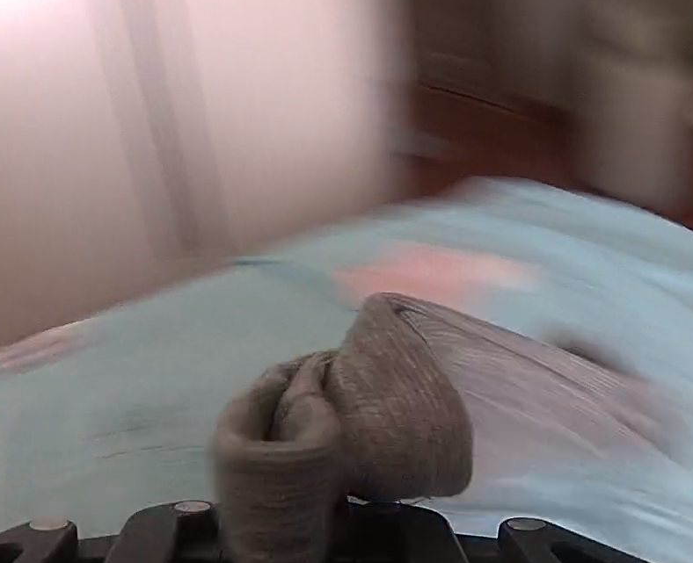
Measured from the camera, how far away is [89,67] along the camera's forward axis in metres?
1.11

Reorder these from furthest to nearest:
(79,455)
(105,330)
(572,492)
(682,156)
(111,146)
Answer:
(682,156)
(111,146)
(105,330)
(79,455)
(572,492)

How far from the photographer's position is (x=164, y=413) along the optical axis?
39.9 cm

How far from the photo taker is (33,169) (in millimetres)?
1135

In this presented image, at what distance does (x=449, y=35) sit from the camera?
270.2cm

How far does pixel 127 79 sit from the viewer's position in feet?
3.80

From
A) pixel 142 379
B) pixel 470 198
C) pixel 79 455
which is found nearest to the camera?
pixel 79 455

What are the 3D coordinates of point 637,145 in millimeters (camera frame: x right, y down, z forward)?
(781, -370, 1587)

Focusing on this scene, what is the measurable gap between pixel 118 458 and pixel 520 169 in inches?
76.27

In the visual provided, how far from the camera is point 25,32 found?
1036mm

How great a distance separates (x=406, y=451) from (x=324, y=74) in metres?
1.33

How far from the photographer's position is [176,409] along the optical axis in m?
0.40

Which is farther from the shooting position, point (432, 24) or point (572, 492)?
point (432, 24)

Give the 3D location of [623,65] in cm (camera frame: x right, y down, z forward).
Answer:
(73.1, -57.0, 152.5)

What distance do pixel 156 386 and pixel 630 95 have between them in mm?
1520

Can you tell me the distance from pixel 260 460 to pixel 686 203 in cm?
184.1

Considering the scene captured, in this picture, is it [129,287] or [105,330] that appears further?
[129,287]

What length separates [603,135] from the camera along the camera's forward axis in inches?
65.10

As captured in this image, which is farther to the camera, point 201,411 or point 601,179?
point 601,179

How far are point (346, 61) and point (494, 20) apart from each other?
138.2cm

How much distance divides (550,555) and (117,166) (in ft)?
4.13

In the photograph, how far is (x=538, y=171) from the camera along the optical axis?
6.753 feet

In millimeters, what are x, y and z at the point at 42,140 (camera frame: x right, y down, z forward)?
(-576, -279, 1125)
